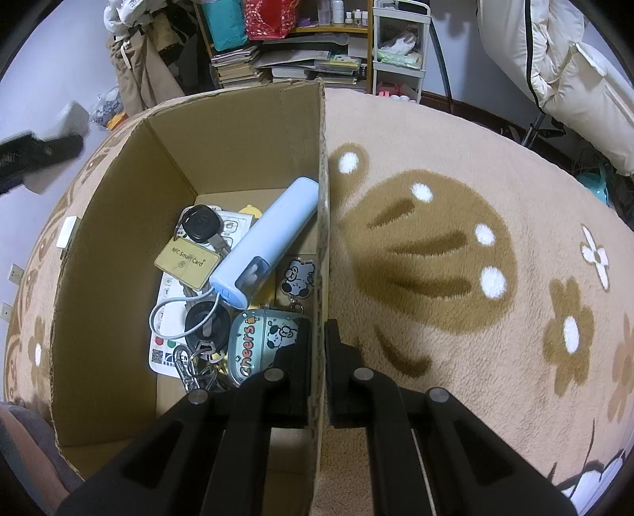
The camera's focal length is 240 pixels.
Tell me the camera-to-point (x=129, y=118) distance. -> The depth is 17.0 inches.
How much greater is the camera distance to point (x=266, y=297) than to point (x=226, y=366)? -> Depth difference is 1.4 inches.
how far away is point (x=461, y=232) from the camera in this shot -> Maybe 7.5 inches.
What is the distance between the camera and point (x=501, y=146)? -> Estimated at 9.9 inches.
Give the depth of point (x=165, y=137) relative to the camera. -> Depth: 6.0 inches.
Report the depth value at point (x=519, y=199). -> Approximately 7.9 inches.
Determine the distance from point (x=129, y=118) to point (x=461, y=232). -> roughly 30.7 inches
